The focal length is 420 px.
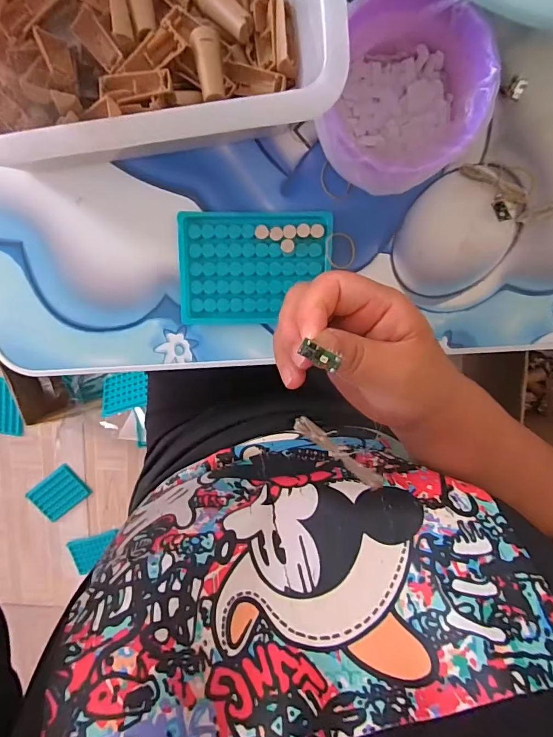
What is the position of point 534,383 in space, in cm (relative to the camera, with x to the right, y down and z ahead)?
(38.7, 2.3, 63.6)

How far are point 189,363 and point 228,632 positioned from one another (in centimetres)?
23.1

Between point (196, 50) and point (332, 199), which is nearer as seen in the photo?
point (196, 50)

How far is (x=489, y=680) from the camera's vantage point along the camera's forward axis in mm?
191

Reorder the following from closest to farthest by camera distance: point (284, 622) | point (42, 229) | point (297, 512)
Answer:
1. point (284, 622)
2. point (297, 512)
3. point (42, 229)

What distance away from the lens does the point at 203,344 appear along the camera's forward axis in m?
0.388

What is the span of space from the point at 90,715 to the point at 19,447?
0.927 m

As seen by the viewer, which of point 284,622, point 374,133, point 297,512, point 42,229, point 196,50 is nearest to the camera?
point 284,622

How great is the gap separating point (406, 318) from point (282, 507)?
139 mm

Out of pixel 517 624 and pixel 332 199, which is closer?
pixel 517 624

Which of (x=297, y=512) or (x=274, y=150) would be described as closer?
(x=297, y=512)

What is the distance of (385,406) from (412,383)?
2.4cm

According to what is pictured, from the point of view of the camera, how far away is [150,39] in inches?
11.54

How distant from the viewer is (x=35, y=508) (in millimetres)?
984

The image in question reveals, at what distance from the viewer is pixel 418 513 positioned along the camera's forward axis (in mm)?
250

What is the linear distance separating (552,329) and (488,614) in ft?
0.938

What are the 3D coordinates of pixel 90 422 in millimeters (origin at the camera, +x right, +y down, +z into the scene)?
(-417, 121, 951)

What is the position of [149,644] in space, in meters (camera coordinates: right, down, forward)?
(-0.059, 0.128, 0.196)

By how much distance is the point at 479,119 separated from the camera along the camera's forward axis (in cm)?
27.7

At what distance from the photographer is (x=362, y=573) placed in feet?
0.785

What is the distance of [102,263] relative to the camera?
37.5 cm

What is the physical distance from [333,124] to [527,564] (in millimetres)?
283

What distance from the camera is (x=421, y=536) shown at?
241 mm
